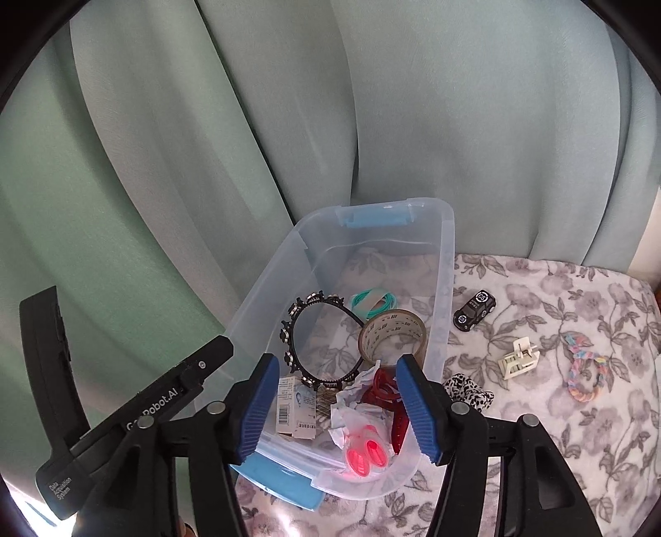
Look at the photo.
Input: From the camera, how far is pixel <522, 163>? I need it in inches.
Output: 8.8 in
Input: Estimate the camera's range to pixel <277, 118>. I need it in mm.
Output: 259 mm
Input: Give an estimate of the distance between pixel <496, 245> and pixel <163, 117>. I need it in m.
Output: 0.495 m
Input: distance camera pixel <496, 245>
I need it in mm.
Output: 353 mm
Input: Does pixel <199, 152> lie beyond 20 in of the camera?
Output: No
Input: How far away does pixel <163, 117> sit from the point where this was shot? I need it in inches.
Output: 7.1 in
